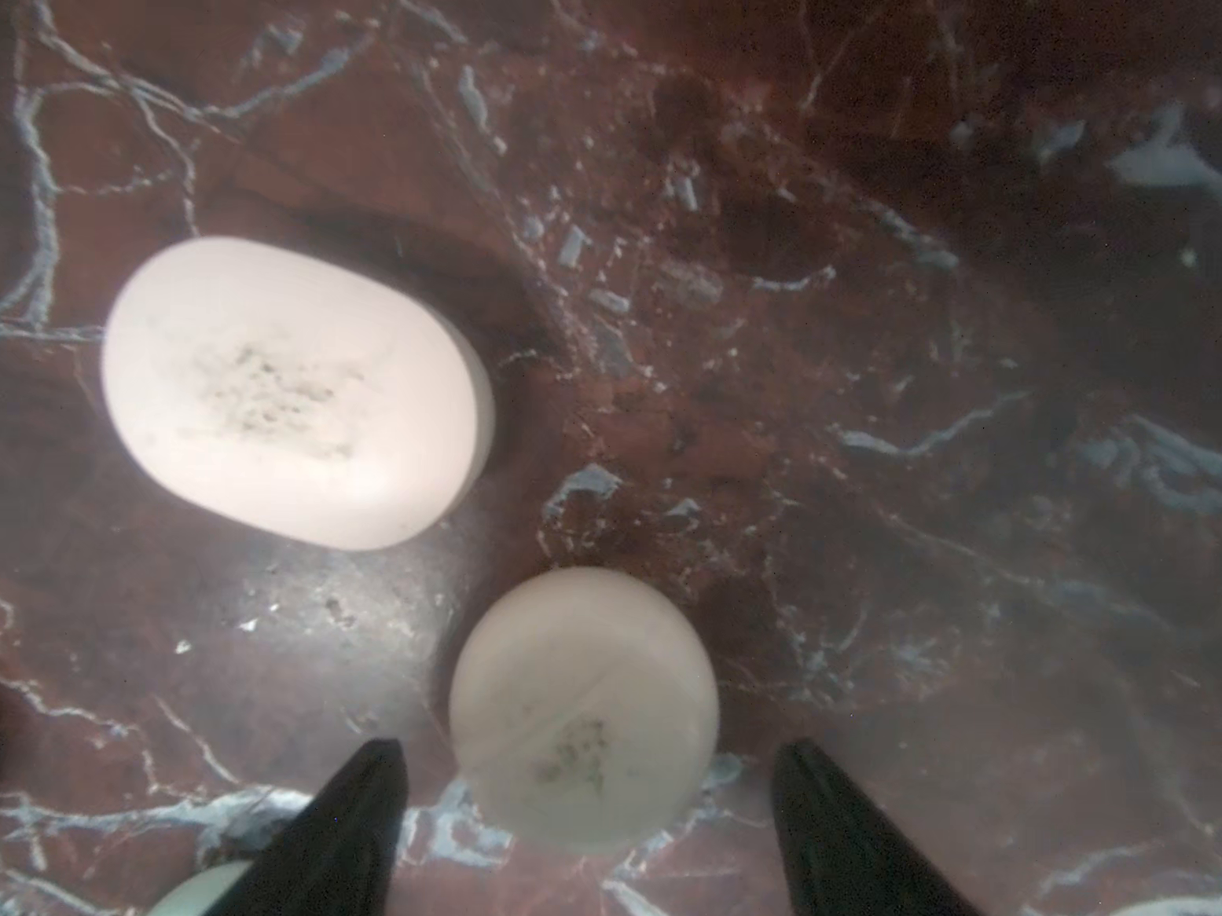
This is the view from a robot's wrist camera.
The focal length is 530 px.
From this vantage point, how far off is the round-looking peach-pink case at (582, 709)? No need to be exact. 90 mm
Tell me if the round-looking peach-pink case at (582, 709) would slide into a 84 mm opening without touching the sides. yes
